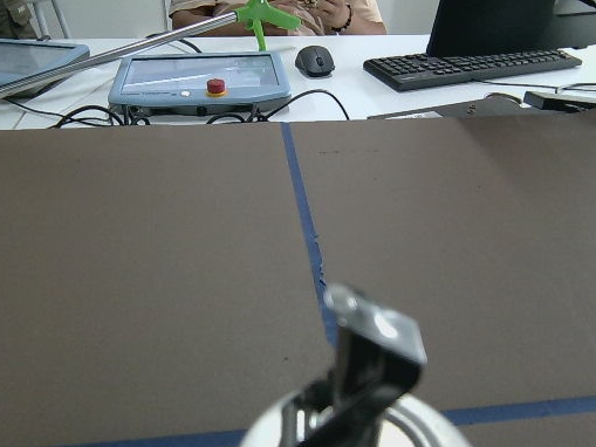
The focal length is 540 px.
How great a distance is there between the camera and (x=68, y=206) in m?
0.474

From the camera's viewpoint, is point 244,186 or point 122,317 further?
point 244,186

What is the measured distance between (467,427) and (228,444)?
13.3 cm

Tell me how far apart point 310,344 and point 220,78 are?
2.254 ft

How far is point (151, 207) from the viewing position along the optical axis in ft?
1.563

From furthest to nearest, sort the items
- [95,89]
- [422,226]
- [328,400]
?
[95,89] > [422,226] > [328,400]

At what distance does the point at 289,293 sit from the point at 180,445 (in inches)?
5.28

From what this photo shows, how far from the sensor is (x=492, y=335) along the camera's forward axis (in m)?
0.366

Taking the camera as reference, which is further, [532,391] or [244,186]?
[244,186]

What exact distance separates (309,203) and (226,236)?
0.289 ft

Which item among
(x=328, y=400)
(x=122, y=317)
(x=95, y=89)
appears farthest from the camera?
(x=95, y=89)

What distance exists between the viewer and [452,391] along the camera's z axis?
327 millimetres

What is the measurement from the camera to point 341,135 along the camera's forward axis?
1.991ft

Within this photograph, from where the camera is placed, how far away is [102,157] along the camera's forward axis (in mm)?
547

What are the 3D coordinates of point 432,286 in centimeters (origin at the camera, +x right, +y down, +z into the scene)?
(10.0, 4.6, 40.5)

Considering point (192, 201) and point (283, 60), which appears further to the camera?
point (283, 60)

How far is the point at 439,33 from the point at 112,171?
45.0 cm

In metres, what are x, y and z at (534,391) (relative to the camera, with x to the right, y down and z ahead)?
(0.142, 0.101, 0.329)

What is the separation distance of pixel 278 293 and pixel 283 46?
0.903 meters

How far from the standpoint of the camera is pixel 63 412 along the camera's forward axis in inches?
12.01

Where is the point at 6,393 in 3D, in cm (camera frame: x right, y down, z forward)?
(-16.9, 9.9, 31.4)

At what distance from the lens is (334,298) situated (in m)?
0.159

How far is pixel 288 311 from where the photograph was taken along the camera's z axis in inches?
14.82
